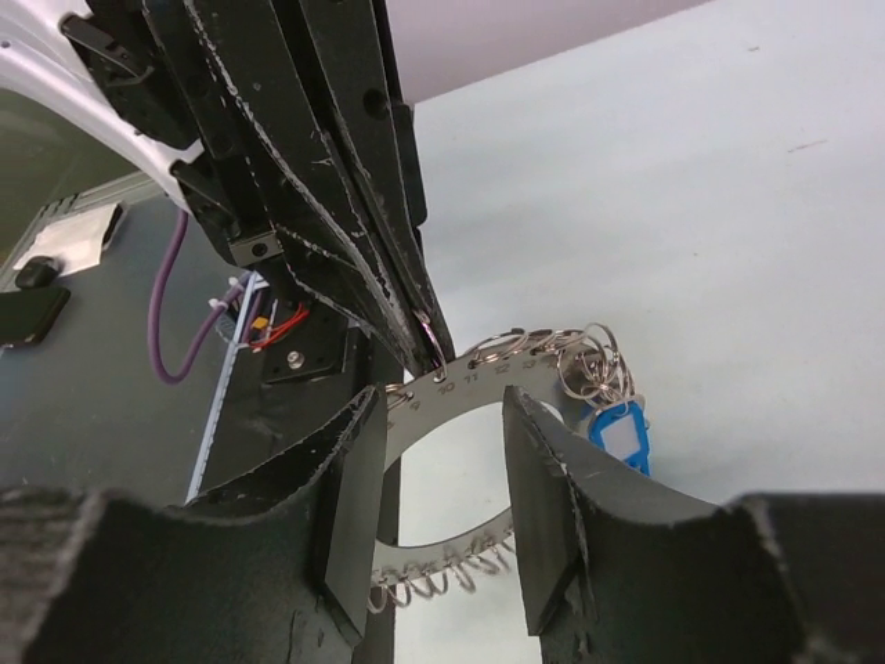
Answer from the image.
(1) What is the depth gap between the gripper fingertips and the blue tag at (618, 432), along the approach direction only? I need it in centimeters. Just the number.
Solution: 2.4
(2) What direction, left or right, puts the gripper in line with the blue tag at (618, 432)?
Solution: right
